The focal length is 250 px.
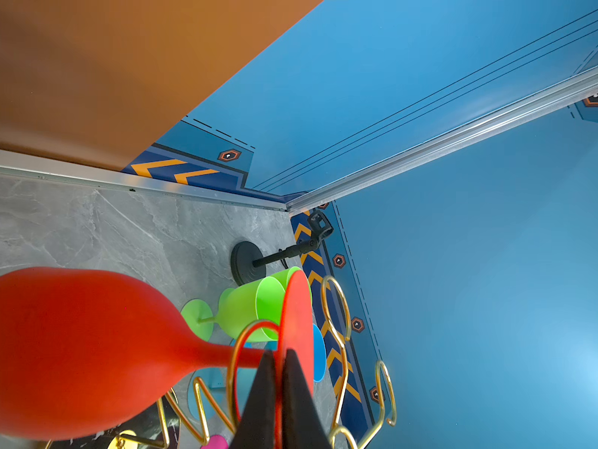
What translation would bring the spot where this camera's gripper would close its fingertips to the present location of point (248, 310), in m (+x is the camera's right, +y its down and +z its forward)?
(-0.060, 0.058, 0.238)

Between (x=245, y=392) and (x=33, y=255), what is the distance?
0.39 meters

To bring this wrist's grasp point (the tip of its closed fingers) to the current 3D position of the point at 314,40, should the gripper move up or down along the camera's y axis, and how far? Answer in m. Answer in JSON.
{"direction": "up", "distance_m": 0.250}

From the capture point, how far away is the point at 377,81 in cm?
40.6

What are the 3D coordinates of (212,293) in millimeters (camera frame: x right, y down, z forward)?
(-170, 124, 479)

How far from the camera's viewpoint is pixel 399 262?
0.79 m

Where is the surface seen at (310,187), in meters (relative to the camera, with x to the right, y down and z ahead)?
(0.032, -0.114, 0.825)

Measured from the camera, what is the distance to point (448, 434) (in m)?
0.72

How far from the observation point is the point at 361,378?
0.82 meters

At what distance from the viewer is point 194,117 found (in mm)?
341

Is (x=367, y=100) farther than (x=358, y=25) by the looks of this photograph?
Yes

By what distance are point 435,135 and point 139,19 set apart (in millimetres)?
707

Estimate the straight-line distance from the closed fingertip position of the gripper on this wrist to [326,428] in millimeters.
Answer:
768

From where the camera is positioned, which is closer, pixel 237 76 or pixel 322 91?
pixel 237 76

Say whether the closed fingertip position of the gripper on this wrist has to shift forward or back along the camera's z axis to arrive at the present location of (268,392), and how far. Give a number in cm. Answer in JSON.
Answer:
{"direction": "back", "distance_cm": 2.3}

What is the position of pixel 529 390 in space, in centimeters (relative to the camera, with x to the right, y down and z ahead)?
(54.4, 36.8, 65.2)

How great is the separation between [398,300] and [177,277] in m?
0.64

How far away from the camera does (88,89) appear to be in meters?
0.25

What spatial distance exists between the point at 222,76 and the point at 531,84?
668mm

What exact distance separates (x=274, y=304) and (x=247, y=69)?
311 millimetres

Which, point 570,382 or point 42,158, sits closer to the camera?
point 42,158

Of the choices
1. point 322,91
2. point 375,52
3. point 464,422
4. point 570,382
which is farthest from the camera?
point 464,422

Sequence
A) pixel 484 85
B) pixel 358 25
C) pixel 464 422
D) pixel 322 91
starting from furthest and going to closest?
pixel 464 422, pixel 484 85, pixel 322 91, pixel 358 25

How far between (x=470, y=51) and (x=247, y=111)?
1.172ft

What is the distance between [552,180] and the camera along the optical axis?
64.2 centimetres

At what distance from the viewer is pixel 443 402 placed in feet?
2.38

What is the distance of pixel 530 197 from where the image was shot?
0.66 meters
